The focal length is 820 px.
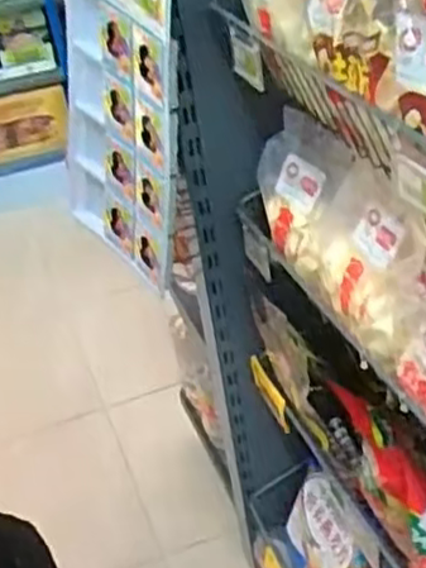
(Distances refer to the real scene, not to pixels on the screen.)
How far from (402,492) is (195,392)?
46.50 inches

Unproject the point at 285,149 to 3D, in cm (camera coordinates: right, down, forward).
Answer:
(10.8, -19.9, 124.8)

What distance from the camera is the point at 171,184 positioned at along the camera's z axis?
1.367 m

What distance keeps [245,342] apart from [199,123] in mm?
406

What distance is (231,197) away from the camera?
1416 mm

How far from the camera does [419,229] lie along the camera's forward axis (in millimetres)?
912

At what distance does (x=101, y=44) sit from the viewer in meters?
1.436

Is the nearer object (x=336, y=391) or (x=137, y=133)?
(x=336, y=391)

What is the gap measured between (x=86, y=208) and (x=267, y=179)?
1.493ft

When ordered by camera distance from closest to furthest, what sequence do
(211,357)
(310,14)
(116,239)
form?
(310,14)
(116,239)
(211,357)

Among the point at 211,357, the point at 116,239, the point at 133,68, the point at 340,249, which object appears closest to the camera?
the point at 340,249

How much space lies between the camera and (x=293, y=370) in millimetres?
1236

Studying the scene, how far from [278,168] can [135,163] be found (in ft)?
0.918

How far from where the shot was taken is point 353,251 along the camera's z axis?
1.053 meters

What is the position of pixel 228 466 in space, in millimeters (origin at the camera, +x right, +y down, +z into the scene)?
(36, 436, 1948)

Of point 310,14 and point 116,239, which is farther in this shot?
point 116,239

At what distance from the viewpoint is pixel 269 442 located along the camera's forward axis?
1612 mm

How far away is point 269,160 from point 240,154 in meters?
0.083

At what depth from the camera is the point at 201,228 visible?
1421 mm

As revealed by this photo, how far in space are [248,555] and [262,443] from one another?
33.6 centimetres

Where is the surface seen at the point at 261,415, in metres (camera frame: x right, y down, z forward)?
(0.094, 0.257, 1.591)

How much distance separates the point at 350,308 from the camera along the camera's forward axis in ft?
3.336

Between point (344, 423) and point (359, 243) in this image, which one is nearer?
point (359, 243)
